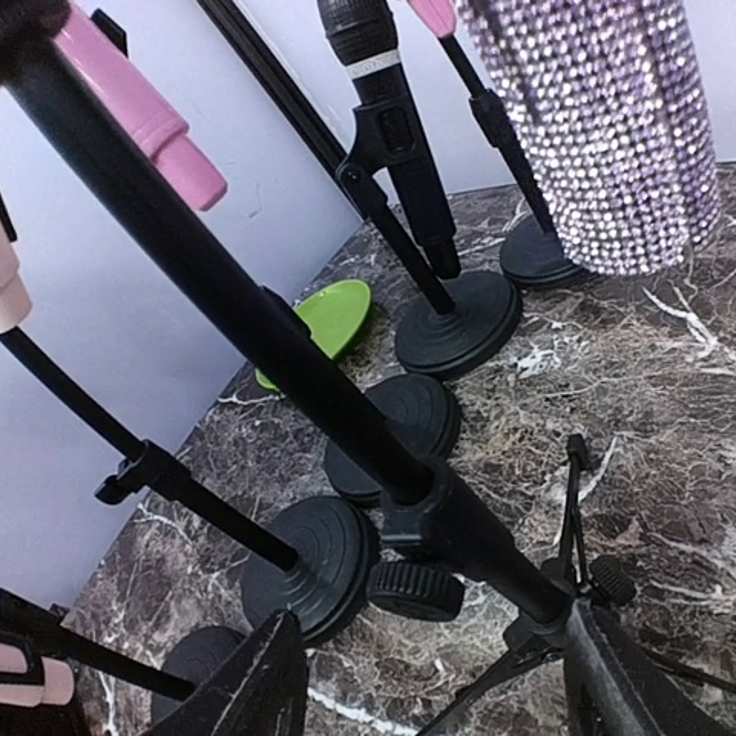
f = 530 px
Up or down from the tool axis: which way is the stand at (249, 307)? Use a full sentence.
In the end effector's frame, the vertical direction toward the stand at (249, 307) is up.
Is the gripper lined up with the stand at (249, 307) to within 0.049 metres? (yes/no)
no
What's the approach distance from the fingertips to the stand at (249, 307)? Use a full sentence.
The remaining forward travel before the fingers are even with the stand at (249, 307) is 1.7 centimetres.
